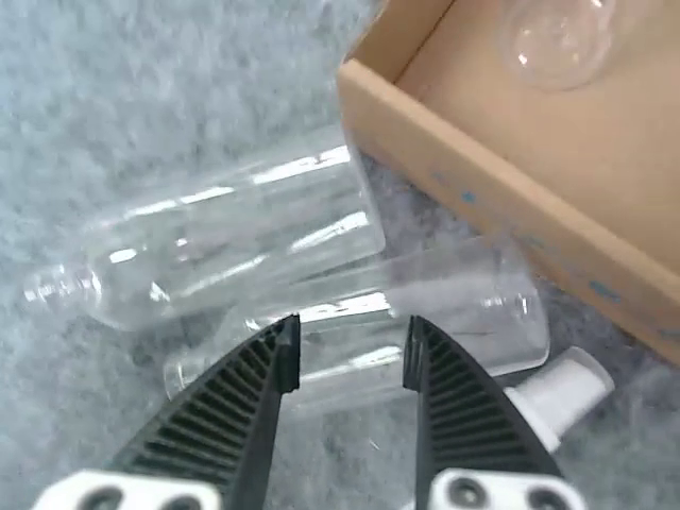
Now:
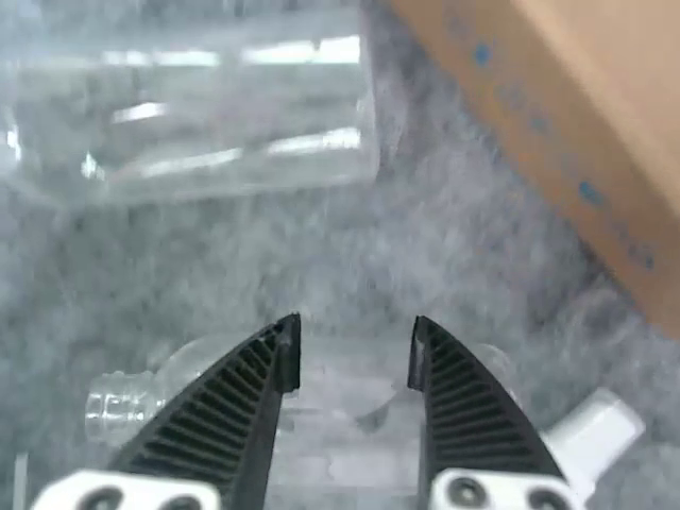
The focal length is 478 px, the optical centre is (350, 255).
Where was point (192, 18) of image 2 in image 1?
[219, 160]
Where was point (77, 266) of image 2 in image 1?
hidden
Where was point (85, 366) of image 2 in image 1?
out of view
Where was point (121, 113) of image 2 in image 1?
[176, 244]
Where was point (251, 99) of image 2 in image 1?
[274, 211]
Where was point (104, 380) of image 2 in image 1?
out of view
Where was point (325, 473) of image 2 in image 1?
out of view
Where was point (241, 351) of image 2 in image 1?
on the gripper
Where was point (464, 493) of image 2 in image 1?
on the gripper
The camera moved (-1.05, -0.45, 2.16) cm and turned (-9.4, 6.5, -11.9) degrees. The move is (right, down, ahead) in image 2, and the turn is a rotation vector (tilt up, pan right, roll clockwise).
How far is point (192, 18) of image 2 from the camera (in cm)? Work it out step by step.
Same point in image 1: (219, 160)
Lens distortion: small
With the camera's turn undone = (219, 160) rotated by (9.4, -6.5, 11.9) degrees = (183, 36)
Disparity in y = 36 - 18 = 18 px
Pixels from centre = 36 - 255 = -219 px
Depth = (focal length · move down - pixels from centre · move ahead) / disparity = (478 · (-0.45) - (-219) · 2.16) / 18 = (-215.1 - (-473.04)) / 18 = 257.94 / 18 = 14.3 cm
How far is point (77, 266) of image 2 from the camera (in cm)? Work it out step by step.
Same point in image 1: hidden, so can't triangulate
Estimated depth ≈ 15.2 cm
